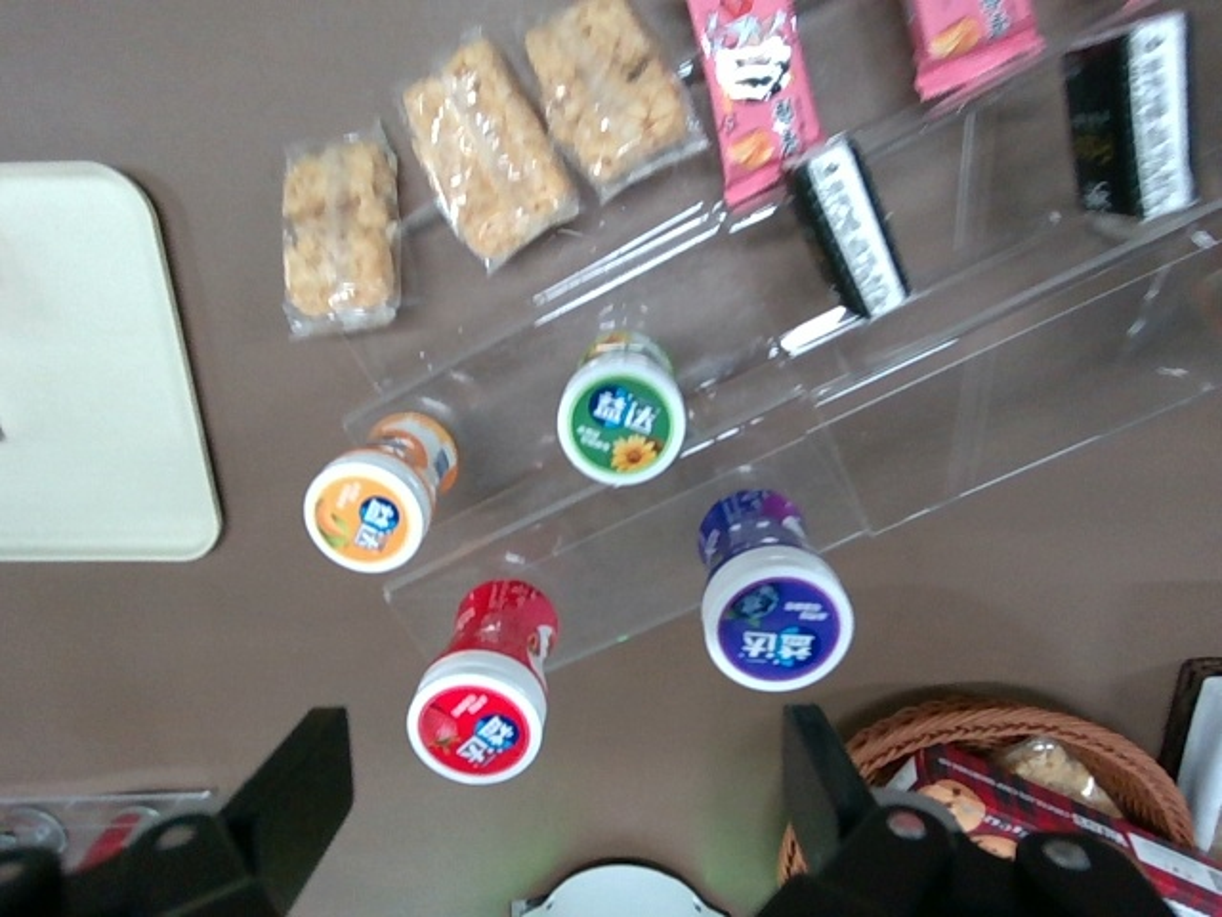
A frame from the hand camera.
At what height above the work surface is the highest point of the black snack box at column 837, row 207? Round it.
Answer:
14 cm
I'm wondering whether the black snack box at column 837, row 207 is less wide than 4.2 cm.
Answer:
Yes
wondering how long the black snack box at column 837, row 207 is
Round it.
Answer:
7 cm
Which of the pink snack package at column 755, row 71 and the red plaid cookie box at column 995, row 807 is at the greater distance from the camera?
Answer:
The red plaid cookie box
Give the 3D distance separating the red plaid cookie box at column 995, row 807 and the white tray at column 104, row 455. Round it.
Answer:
65 cm
